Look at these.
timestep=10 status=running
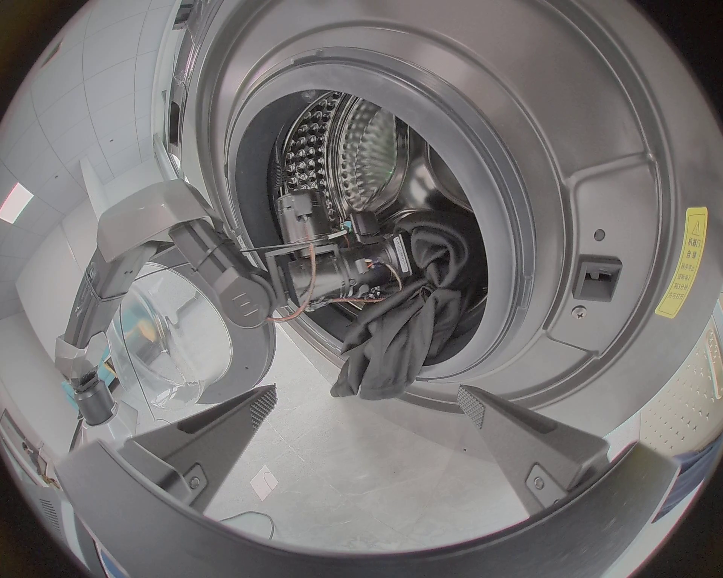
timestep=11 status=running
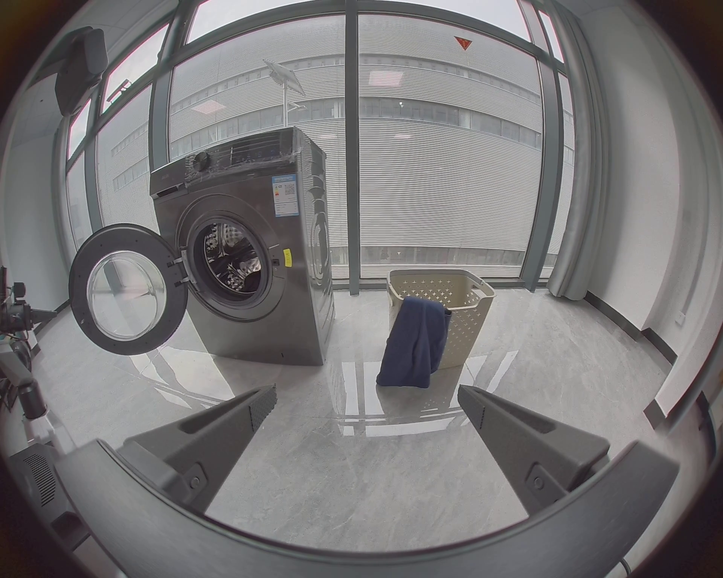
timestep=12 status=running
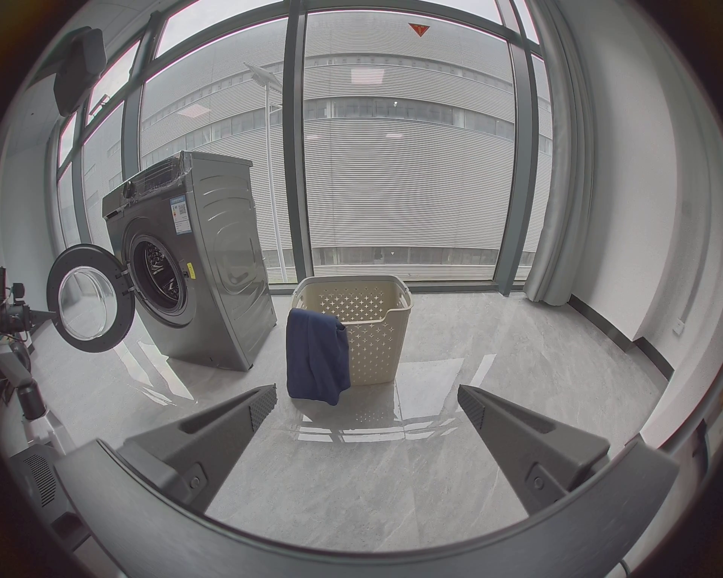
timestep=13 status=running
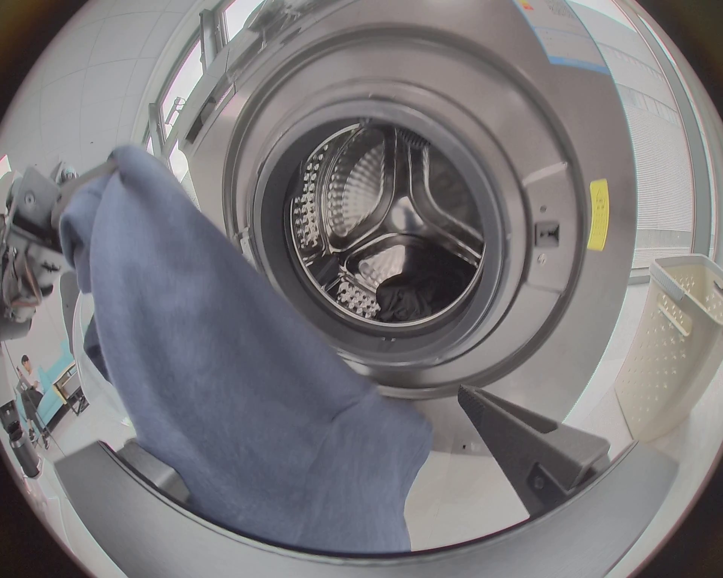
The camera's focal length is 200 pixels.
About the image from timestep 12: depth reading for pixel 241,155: 0.954 metres.
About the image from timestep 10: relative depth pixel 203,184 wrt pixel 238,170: 0.060 metres.
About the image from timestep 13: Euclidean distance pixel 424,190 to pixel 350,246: 0.255 metres.
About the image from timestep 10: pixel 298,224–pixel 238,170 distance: 0.089 metres.
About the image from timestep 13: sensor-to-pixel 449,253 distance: 0.430 metres.
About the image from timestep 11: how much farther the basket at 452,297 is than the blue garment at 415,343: 0.270 metres.
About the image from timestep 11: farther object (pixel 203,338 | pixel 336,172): Pixel 336,172.
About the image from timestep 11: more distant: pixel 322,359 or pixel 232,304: Pixel 322,359.
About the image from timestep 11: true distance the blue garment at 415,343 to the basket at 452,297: 0.390 metres.
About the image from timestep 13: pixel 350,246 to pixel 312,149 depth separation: 0.340 metres.
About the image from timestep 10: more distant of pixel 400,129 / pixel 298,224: Pixel 400,129.
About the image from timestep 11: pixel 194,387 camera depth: 0.621 metres.
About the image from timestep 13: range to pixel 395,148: 0.379 metres.
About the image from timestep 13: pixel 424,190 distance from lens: 0.389 metres.
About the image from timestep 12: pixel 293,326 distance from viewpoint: 0.521 metres.
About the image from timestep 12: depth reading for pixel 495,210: 1.192 metres.
